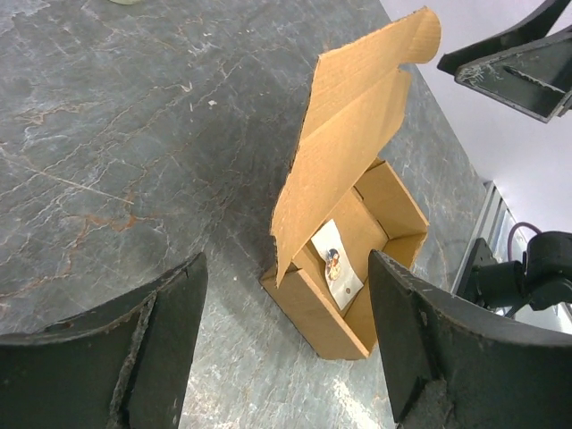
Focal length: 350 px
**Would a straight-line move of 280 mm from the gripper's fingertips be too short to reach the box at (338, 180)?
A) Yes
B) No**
B)

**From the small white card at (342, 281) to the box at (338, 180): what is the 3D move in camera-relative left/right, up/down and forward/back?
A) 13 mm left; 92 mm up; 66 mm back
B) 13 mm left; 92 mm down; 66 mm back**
A)

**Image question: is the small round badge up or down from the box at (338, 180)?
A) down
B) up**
A)

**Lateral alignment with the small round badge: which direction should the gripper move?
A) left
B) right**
B)

